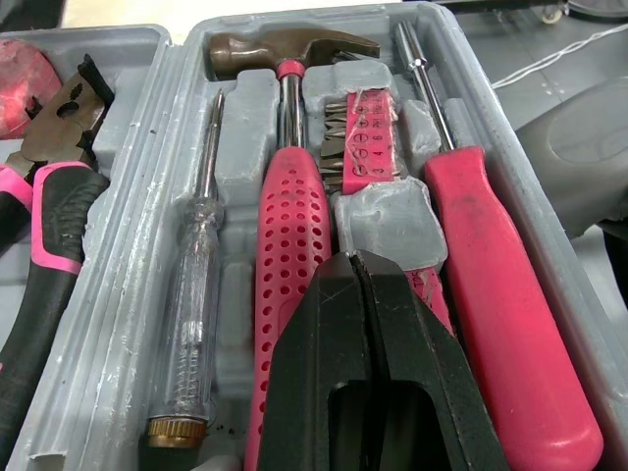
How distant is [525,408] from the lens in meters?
0.080

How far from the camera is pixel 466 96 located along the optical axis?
14.5 centimetres

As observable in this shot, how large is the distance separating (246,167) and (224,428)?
7.7 centimetres

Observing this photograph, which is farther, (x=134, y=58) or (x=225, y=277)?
(x=134, y=58)

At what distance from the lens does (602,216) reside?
24.6 centimetres

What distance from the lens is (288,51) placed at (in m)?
0.164

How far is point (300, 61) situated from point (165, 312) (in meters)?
0.116

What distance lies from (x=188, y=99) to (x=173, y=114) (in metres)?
0.011

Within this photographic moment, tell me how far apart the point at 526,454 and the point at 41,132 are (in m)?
0.180

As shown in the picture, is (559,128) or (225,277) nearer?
(225,277)

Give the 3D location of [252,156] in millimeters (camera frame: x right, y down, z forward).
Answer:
(-20, -26, 130)

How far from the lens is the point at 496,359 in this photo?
88mm

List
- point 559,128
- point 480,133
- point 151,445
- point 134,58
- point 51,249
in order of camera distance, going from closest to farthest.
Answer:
point 151,445, point 51,249, point 480,133, point 134,58, point 559,128

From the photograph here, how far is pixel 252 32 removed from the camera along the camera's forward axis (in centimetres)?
16.9

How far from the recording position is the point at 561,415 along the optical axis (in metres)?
0.078

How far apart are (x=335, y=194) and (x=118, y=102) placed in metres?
0.097

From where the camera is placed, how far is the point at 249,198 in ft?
0.422

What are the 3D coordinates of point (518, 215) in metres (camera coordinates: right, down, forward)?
(0.060, -0.005, 0.113)

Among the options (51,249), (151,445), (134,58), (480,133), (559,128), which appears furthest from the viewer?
(559,128)

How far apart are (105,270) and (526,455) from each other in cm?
10.8

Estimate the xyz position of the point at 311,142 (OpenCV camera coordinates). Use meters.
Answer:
(-0.001, -0.033, 0.142)

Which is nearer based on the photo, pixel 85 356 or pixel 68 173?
pixel 85 356

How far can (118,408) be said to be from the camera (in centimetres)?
8.4
